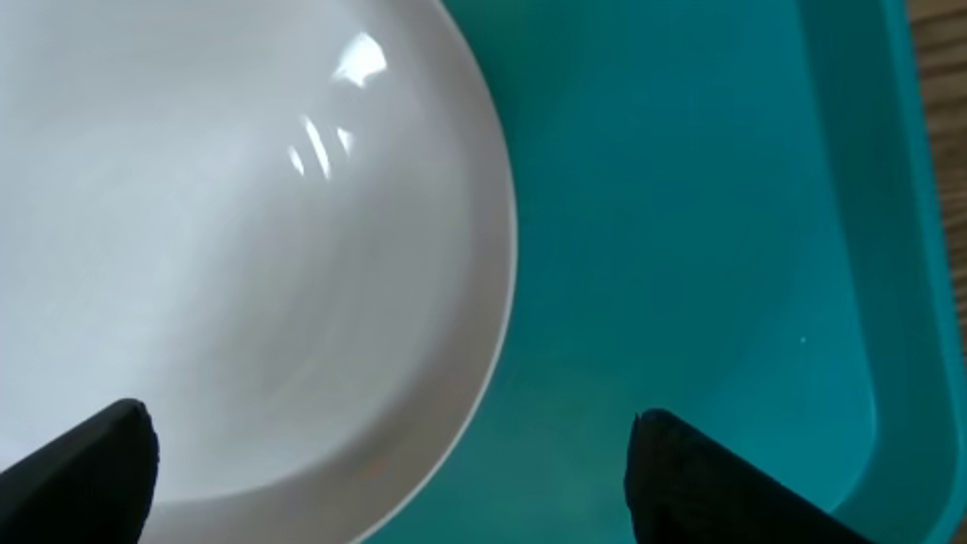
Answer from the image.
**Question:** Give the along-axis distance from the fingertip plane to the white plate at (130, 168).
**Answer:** 8.3 cm.

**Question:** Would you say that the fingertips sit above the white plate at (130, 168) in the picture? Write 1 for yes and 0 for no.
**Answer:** 0.

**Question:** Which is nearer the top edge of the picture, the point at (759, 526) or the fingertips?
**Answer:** The fingertips.

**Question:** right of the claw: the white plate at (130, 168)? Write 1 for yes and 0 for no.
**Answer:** 0

